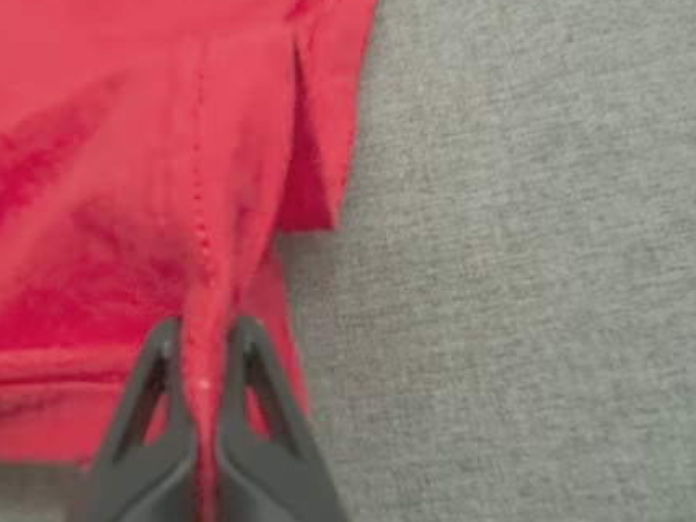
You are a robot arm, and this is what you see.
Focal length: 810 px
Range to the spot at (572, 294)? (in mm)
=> I'd estimate 160 millimeters.
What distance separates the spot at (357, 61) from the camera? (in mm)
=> It's roughly 197 millimeters from the lens.
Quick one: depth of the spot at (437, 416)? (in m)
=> It's 0.150 meters away.
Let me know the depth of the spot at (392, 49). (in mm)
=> It's 206 millimeters away.
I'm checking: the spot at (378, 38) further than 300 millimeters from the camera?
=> No
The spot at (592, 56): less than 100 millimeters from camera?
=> No
